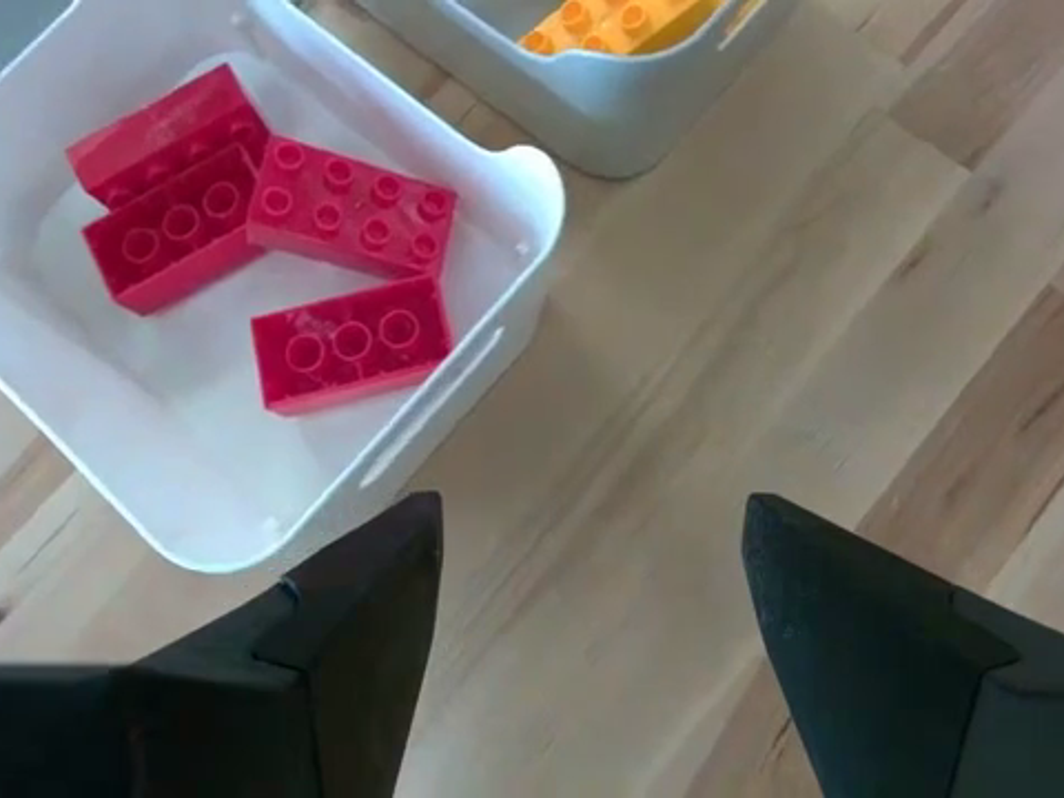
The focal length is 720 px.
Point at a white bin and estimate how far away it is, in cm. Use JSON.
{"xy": [236, 484], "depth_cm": 25.3}
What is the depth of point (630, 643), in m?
0.236
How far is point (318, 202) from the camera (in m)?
0.235
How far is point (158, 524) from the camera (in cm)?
19.5
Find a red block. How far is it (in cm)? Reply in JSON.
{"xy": [344, 346], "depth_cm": 24.5}
